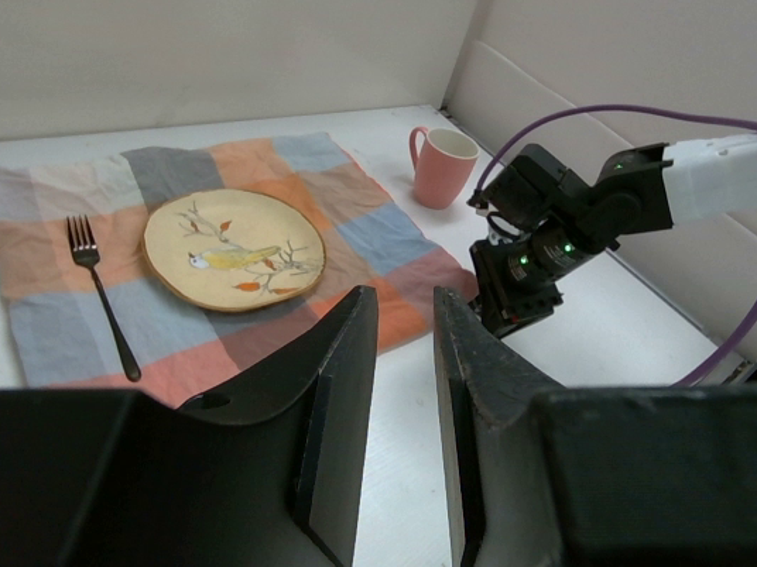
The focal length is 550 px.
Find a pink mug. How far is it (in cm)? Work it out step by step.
Pixel: (449, 154)
Edge pixels: (444, 129), (444, 208)
Apparent size = 208 - 129 = 79 px
Real size ≈ 11.8 cm
Depth = focal length * real size / apparent size = 550 * 11.8 / 79 = 82.2 cm
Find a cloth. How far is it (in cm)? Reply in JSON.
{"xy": [188, 347], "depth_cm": 51.8}
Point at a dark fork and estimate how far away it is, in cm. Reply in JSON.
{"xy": [82, 241], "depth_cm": 56.2}
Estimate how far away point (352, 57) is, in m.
0.918
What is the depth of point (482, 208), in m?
0.617
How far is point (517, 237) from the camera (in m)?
0.598
